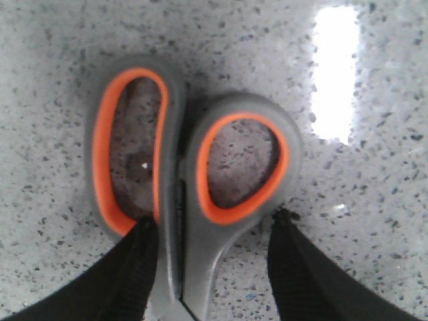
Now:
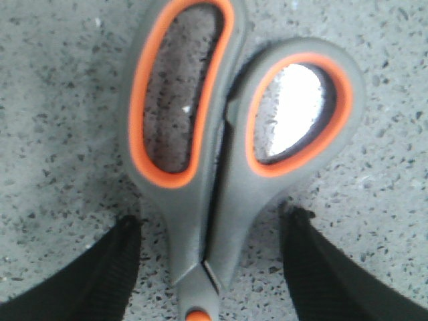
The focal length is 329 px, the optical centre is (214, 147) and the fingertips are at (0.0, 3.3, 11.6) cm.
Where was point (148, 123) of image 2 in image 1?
[115, 181]
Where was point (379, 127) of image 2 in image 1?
[325, 159]
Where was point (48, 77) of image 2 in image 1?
[26, 155]
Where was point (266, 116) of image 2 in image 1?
[217, 162]
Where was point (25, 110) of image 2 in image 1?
[14, 183]
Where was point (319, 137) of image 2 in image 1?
[268, 181]
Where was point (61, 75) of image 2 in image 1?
[36, 152]
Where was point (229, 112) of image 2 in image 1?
[180, 170]
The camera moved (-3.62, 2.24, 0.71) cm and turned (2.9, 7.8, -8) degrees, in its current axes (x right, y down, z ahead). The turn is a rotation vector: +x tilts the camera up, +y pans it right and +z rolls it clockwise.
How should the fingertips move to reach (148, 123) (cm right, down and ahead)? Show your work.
Match in image 1: (115, 181)
Lens distortion: small
With the camera's turn undone = (115, 181) rotated by (-2.9, -7.8, 8) degrees = (58, 182)
Disparity in x = 58 - 148 = -90 px
Pixels from centre = 58 - 214 = -156 px
Depth = (focal length * move right - pixels from centre * move ahead) / disparity = (329 * (-3.62) - (-156) * 0.71) / (-90) = (-1190.98 - (-110.76)) / (-90) = -1080.22 / (-90) = 12.0 cm
Right of the camera = (x - centre x) * depth / focal length = (148 - 214) * 12.0 / 329 = -2.4 cm
Down from the camera = (y - centre y) * depth / focal length = (123 - 147) * 12.0 / 329 = -0.9 cm
From the fingertips = (right, down, depth) - fingertips = (-2.4, -0.9, 12.0) - (0.0, 3.3, 11.6) = (-2.4, -4.2, 0.4) cm
Would closing now pinch that exact spot? no
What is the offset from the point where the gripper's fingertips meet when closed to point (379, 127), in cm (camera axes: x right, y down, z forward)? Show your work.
Match in image 1: (325, 159)
Lens distortion: small
With the camera's turn undone = (325, 159) rotated by (-2.9, -7.8, 8) degrees = (274, 187)
Disparity in x = 274 - 379 = -105 px
Pixels from centre = 274 - 214 = 60 px
Depth = (focal length * move right - pixels from centre * move ahead) / disparity = (329 * (-3.62) - 60 * 0.71) / (-105) = (-1190.98 - 42.6) / (-105) = -1233.58 / (-105) = 11.7 cm
Right of the camera = (x - centre x) * depth / focal length = (379 - 214) * 11.7 / 329 = 5.9 cm
Down from the camera = (y - centre y) * depth / focal length = (127 - 147) * 11.7 / 329 = -0.7 cm
From the fingertips = (right, down, depth) - fingertips = (5.9, -0.7, 11.7) - (0.0, 3.3, 11.6) = (5.9, -4.0, 0.1) cm
Would closing now pinch that exact spot? no
